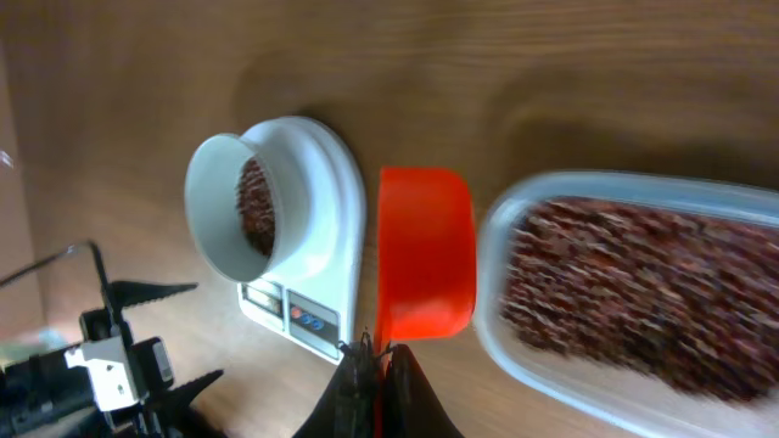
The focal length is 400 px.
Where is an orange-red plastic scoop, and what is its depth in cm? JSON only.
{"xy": [426, 208], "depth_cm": 9.8}
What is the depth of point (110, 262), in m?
0.663
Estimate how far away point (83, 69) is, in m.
0.610
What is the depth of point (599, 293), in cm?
20.9
